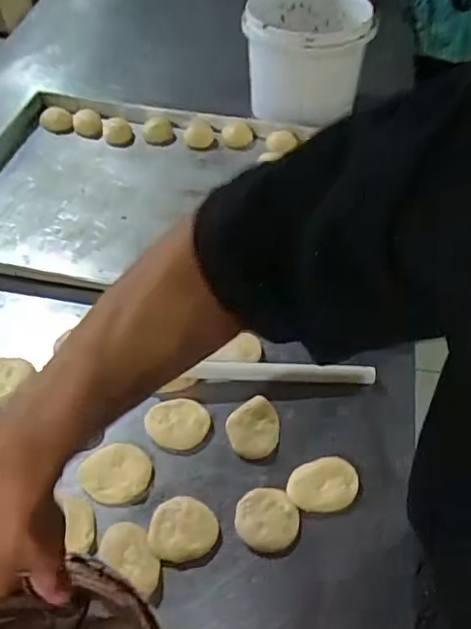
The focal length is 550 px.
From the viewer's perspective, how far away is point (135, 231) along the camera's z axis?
0.928 m

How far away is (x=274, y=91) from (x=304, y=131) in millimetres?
117

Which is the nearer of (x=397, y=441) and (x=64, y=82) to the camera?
(x=397, y=441)

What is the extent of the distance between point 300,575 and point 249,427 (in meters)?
0.186

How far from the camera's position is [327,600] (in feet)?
1.719

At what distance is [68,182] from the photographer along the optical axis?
103.2 centimetres

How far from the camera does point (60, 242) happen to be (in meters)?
0.918

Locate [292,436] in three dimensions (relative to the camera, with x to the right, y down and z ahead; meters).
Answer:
(0.071, 0.152, 0.668)

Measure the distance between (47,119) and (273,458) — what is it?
2.654 ft

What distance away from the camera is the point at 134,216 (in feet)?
3.120

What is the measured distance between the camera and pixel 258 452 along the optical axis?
2.131ft

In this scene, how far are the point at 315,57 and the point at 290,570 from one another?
831 mm

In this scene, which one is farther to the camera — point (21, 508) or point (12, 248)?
point (12, 248)

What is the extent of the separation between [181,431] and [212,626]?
23.5 centimetres

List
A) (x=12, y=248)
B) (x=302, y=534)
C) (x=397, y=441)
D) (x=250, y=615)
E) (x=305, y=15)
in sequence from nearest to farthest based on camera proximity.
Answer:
(x=250, y=615) < (x=302, y=534) < (x=397, y=441) < (x=12, y=248) < (x=305, y=15)

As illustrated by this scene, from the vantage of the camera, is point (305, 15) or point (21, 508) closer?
point (21, 508)

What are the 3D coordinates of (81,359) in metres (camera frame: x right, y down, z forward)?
(-0.081, 0.025, 0.295)

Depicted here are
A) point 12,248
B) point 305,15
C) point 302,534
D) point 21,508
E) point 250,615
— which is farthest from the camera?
point 305,15

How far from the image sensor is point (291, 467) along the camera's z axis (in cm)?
63.6

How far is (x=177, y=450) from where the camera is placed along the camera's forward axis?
65.9 cm

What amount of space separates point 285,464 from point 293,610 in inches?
6.73

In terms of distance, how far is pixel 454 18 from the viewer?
137.2 cm

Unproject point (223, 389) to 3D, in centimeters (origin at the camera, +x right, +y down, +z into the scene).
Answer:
(-1.4, 9.9, 70.3)
